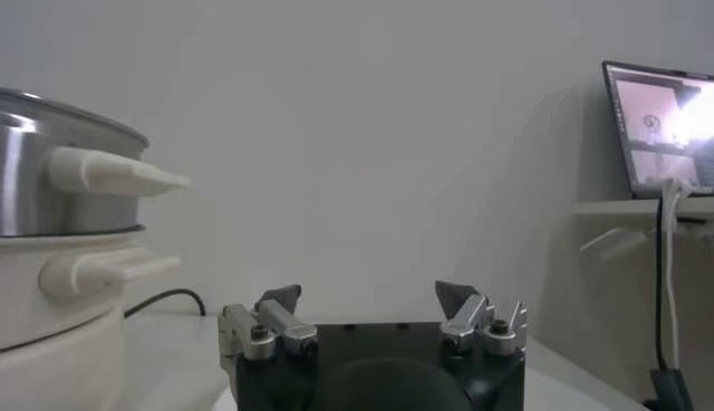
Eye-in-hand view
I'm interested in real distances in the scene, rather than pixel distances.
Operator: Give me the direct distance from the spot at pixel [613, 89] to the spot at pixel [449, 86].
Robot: Around 28.9 cm
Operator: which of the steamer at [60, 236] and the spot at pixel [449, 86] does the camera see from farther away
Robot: The spot at pixel [449, 86]
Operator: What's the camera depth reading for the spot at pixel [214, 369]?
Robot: Around 40.1 cm
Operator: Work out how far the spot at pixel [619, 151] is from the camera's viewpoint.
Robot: Around 61.4 cm
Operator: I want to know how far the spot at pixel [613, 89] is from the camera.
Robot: Around 64.9 cm
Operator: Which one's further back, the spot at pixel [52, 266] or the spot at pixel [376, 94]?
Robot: The spot at pixel [376, 94]
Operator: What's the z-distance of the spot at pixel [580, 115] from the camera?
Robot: Around 69.7 cm
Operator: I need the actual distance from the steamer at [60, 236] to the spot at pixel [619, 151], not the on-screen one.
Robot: Around 73.7 cm
